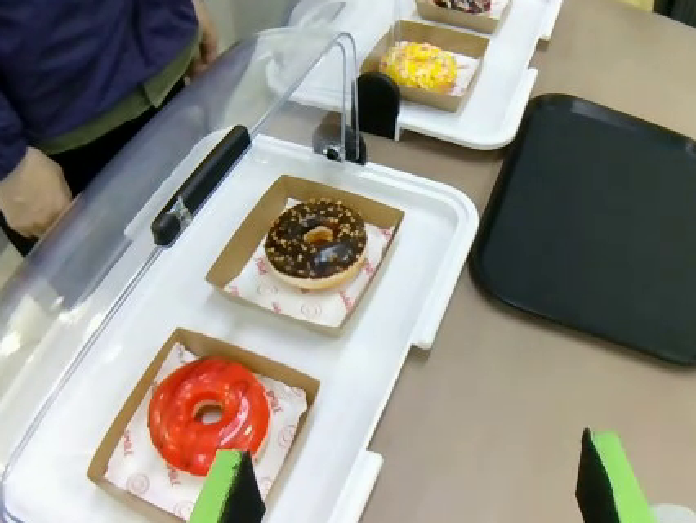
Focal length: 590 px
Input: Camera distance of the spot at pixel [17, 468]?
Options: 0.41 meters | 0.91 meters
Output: 0.41 meters
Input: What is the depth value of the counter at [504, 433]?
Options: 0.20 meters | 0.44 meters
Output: 0.44 meters
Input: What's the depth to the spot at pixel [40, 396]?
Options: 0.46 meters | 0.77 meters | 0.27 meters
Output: 0.27 meters
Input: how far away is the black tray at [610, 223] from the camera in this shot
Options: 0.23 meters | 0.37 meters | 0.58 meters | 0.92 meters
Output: 0.58 meters
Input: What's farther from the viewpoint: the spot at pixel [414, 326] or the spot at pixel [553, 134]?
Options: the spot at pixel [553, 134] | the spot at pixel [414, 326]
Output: the spot at pixel [553, 134]
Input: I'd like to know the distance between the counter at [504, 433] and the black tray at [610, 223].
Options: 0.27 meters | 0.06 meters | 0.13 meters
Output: 0.27 meters
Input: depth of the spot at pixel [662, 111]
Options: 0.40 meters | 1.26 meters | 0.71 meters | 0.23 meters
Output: 0.71 meters
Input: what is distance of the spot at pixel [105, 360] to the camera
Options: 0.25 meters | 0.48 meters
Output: 0.48 meters
